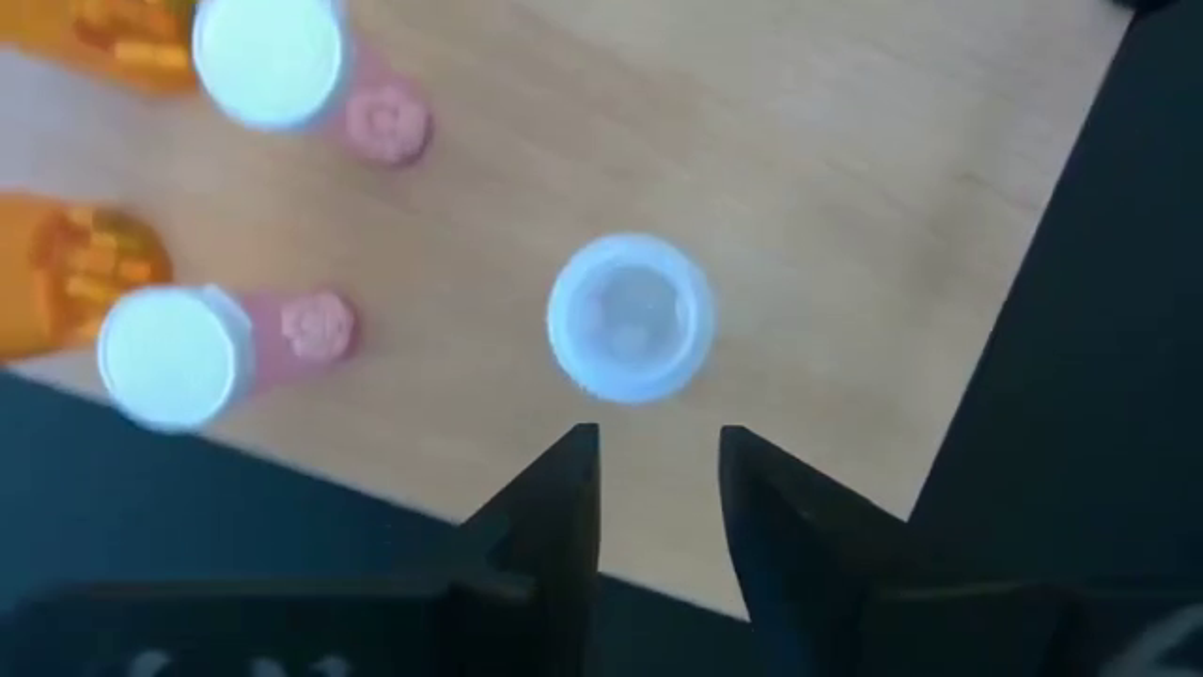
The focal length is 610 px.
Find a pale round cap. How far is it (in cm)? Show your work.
Location: (269, 44)
Edges: (196, 64), (348, 64)
Size in pixels = 348 - 196 = 152 px
Actual size ≈ 2.5 cm
Depth = focal length · actual size / size in pixels = 610 · 2.5 / 152 = 10.0 cm
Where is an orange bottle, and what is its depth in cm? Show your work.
Location: (81, 254)
Edges: (85, 205), (85, 343)
Size in pixels = 343 - 205 = 138 px
Actual size ≈ 3.7 cm
Depth = focal length · actual size / size in pixels = 610 · 3.7 / 138 = 16.4 cm
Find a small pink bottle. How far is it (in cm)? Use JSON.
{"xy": [294, 76], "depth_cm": 10.0}
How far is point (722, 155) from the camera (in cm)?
16.6
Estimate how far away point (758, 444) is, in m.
0.096
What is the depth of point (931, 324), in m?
0.172
